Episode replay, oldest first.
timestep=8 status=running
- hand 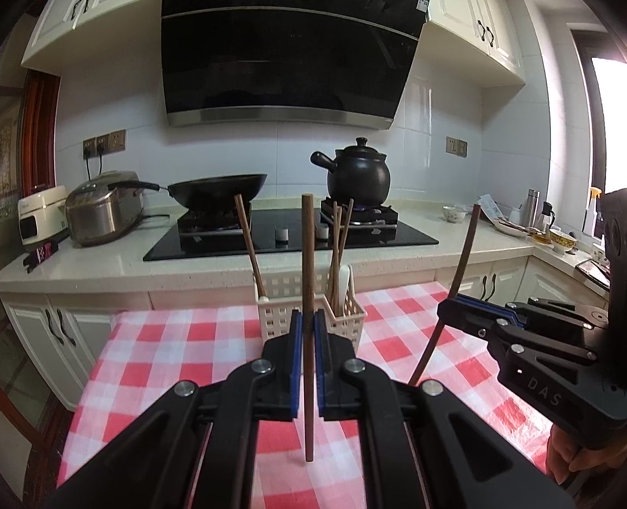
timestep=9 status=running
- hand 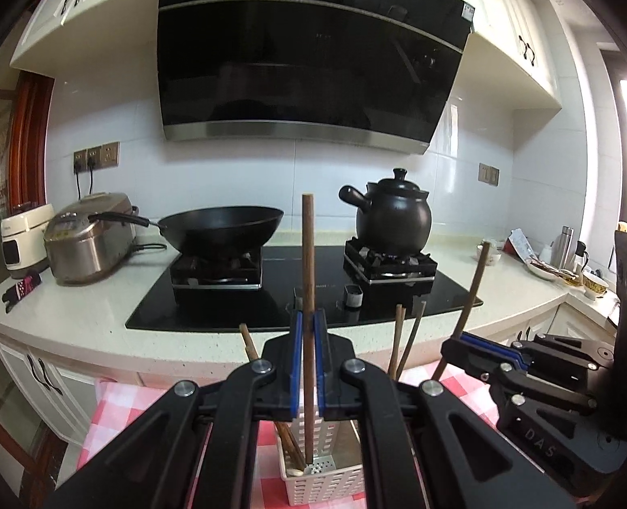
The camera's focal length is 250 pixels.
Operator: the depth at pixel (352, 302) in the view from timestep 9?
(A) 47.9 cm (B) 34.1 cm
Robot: A
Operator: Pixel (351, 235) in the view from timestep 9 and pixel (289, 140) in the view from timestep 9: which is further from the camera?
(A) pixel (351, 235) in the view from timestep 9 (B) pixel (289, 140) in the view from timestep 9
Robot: A
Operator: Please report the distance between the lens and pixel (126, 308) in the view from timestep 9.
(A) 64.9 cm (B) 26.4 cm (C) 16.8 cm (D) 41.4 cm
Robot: D
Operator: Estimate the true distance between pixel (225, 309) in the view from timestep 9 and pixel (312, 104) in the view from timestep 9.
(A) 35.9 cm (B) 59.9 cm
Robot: B
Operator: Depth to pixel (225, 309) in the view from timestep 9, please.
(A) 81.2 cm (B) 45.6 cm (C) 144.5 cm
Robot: B
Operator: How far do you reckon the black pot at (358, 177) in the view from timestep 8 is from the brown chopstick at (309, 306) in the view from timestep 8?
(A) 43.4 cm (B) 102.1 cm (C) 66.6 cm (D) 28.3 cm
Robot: C
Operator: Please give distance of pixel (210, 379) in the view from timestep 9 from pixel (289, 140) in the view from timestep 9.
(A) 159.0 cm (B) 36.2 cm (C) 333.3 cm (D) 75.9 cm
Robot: D
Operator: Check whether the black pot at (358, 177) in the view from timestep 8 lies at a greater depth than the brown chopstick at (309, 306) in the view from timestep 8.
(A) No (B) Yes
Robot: B
